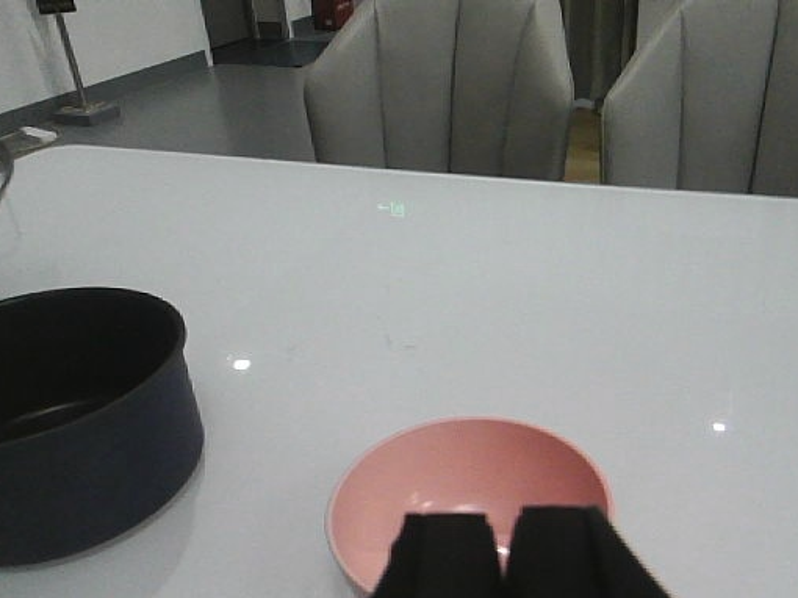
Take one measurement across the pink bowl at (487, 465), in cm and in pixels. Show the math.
Physical span: about 13.3 cm
Edges: (327, 524), (592, 464)
Apparent span = sqrt((592 - 327)^2 + (524 - 464)^2) = 272 px
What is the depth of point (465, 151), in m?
1.394
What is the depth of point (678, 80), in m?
1.204
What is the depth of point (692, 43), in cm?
119.6
